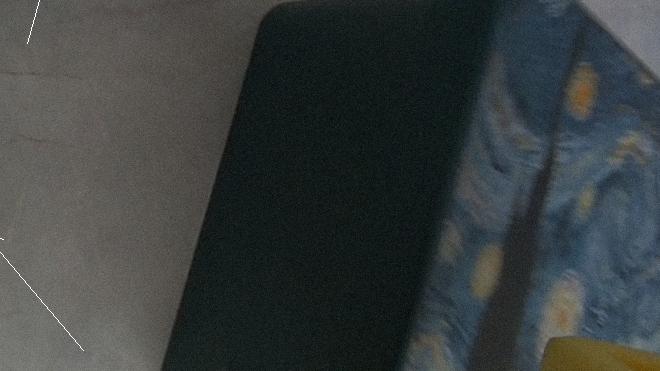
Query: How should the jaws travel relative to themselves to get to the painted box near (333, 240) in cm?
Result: right: 1.6, up: 0.5, forward: 2.9
